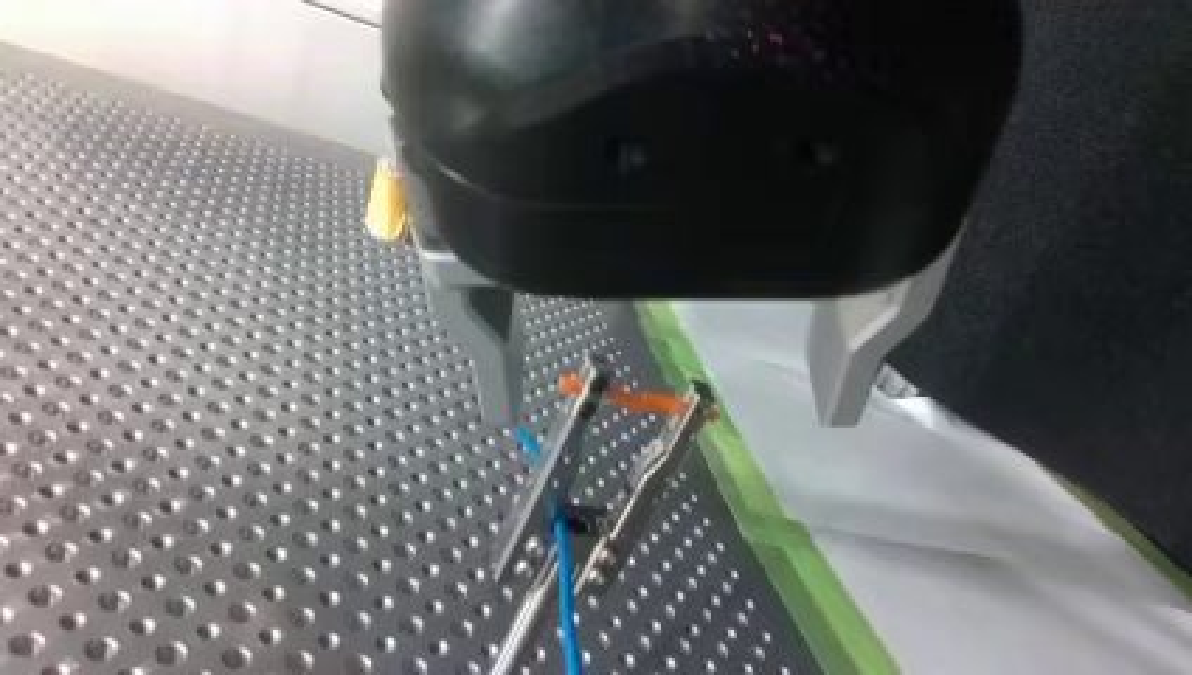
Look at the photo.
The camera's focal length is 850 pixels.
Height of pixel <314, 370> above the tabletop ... 0 cm
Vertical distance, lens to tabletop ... 25 cm
